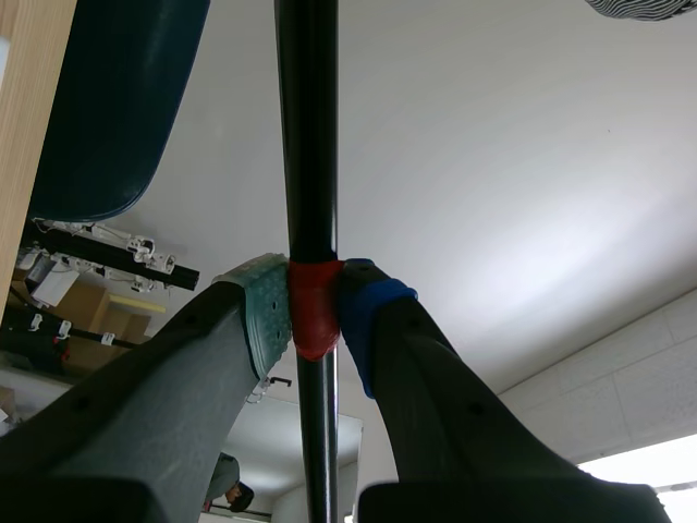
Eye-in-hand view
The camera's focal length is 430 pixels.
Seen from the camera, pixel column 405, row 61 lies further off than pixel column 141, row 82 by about 59 cm.
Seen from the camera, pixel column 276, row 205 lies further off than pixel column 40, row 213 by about 107 cm.
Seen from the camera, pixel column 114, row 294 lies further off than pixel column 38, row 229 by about 52 cm.
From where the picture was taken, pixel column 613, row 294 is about 170 cm away.
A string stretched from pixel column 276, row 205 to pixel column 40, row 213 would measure 108 cm.
